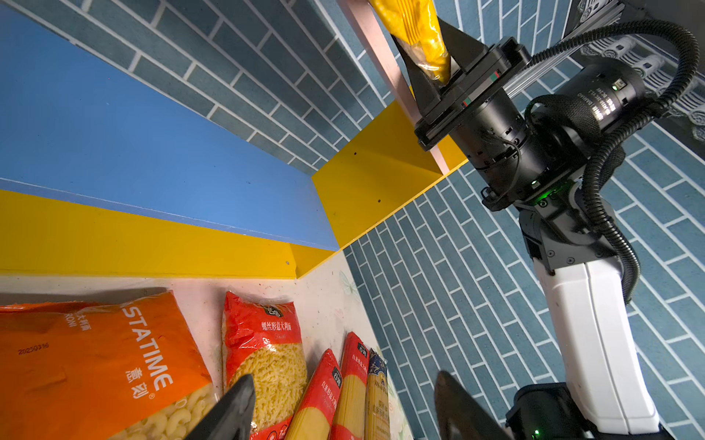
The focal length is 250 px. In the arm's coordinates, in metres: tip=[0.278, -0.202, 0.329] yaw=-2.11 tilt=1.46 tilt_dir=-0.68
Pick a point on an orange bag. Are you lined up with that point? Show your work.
Orange bag: at (104, 371)
Spot straight below the gripper: below the image
Error right in the image ≈ -0.038 m
Error up in the image ≈ 0.072 m
Image right, in the arm's axes = (cos(yaw), sin(yaw)) = (cos(-2.11), sin(-2.11)) = (-0.513, -0.858)
Image up, in the arm's axes = (-sin(yaw), cos(yaw)) = (0.858, -0.513)
Move = error right * image right + error up * image up = -0.038 * (-0.513, -0.858) + 0.072 * (0.858, -0.513) = (0.081, -0.004) m
New position = tip + move = (0.278, -0.202) + (0.081, -0.004) = (0.359, -0.206) m
Distance to move = sqrt(0.081^2 + (-0.004)^2) = 0.081 m
Lined up (within 0.02 m)? 0.081 >= 0.02, so no
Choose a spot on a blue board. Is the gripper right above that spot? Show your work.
Blue board: at (101, 144)
Spot straight below the gripper: below the image
Error right in the image ≈ -0.168 m
Error up in the image ≈ 0.215 m
Image right, in the arm's axes = (cos(yaw), sin(yaw)) = (cos(-2.11), sin(-2.11)) = (-0.513, -0.858)
Image up, in the arm's axes = (-sin(yaw), cos(yaw)) = (0.858, -0.513)
Move = error right * image right + error up * image up = -0.168 * (-0.513, -0.858) + 0.215 * (0.858, -0.513) = (0.271, 0.034) m
New position = tip + move = (0.278, -0.202) + (0.271, 0.034) = (0.549, -0.168) m
Distance to move = sqrt(0.271^2 + 0.034^2) = 0.273 m
Lined up (within 0.02 m)? 0.273 >= 0.02, so no
